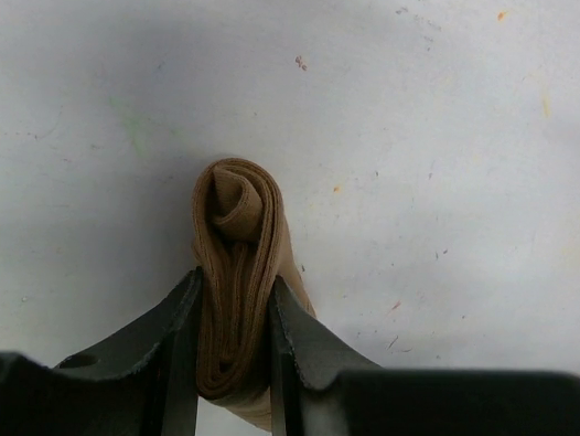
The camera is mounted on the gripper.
**Current distance from fingertips to the tan-brown sock located at column 243, row 242 in cm? Number only.**
1.4

